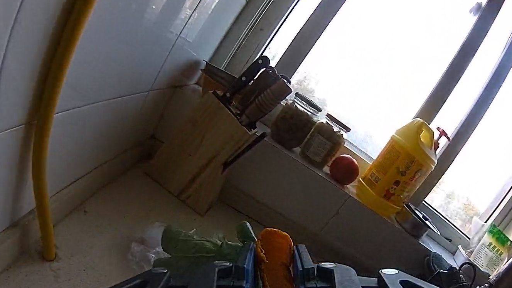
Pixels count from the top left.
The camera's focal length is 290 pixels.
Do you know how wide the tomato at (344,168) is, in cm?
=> about 7.1 centimetres
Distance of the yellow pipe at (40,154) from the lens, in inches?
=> about 8.5 inches
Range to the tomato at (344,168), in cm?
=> about 66.1 centimetres
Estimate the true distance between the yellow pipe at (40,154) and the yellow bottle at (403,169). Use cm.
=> about 66.7 centimetres
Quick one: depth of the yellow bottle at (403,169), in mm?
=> about 616 millimetres
